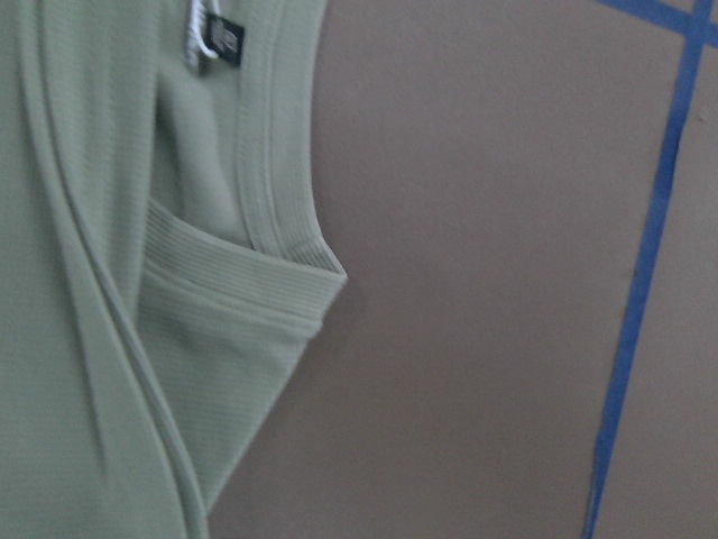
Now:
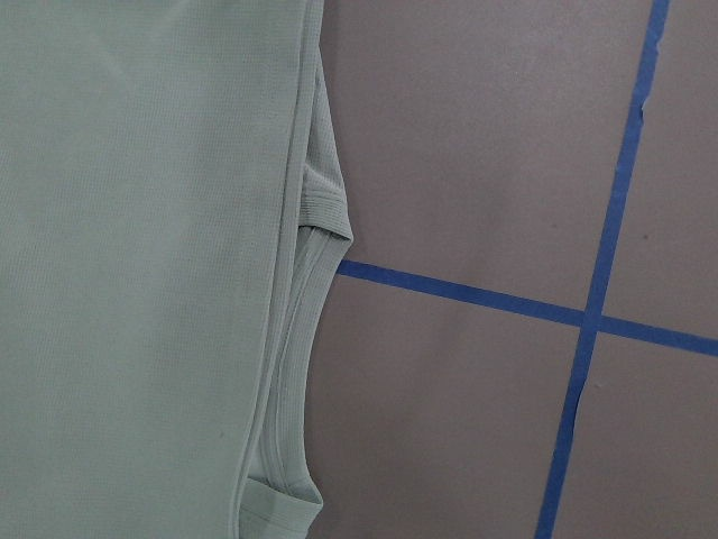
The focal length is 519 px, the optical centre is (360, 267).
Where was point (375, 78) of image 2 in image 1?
out of view
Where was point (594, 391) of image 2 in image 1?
[696, 124]
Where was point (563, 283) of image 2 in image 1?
out of view
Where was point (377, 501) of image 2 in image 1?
[420, 275]
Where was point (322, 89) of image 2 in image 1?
out of view
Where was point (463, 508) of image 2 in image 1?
[536, 282]
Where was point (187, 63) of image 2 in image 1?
out of view
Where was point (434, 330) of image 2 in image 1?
[505, 21]
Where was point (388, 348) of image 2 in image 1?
[440, 43]
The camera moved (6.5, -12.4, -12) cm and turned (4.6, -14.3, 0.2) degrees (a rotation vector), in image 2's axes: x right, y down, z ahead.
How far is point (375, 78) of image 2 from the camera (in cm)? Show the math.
Match in image 1: out of view, so can't triangulate
Estimated depth ~ 32.3 cm
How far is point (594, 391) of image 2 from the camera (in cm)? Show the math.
Match in image 1: (696, 124)
Lens distortion: small
With the camera's turn undone = (696, 124) rotated by (-4.6, 14.3, -0.2) degrees = (909, 139)
Disparity in x = 909 - 594 = 315 px
Pixels from centre = 909 - 360 = 549 px
Depth = (focal length * move right - pixels from centre * move ahead) / disparity = (519 * 6.5 - 549 * (-12)) / 315 = (3373.5 - (-6588)) / 315 = 9961.5 / 315 = 31.6 cm
